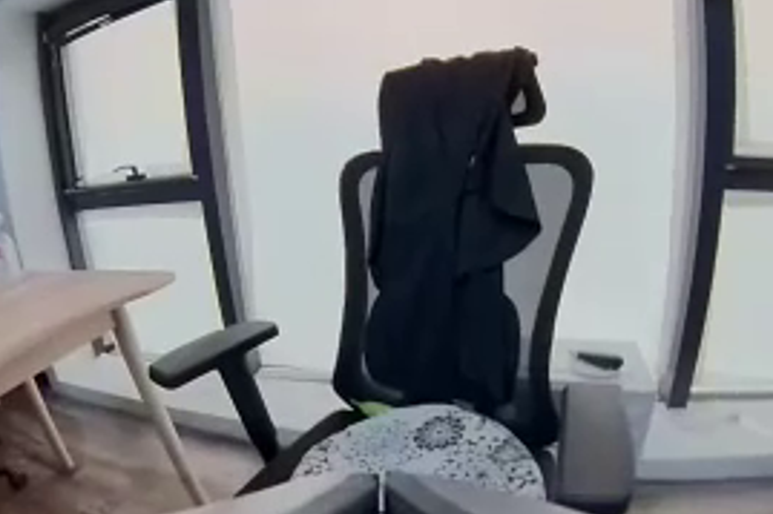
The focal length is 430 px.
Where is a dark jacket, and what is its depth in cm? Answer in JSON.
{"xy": [449, 202], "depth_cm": 81.9}
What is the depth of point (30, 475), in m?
1.274
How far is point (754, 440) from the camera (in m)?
1.067
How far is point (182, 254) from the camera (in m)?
1.746
